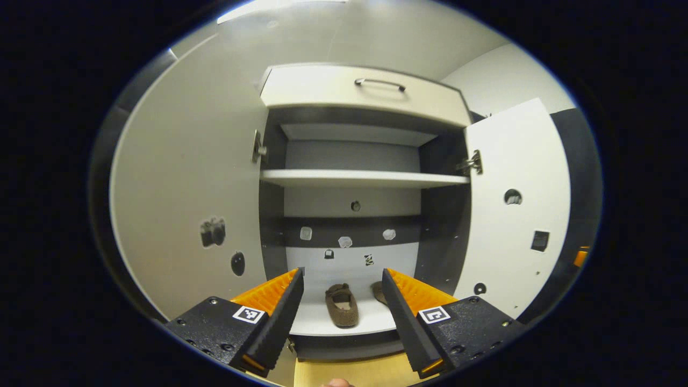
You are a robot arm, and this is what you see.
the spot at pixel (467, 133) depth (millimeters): 319
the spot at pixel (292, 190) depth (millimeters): 539
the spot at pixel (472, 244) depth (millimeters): 314
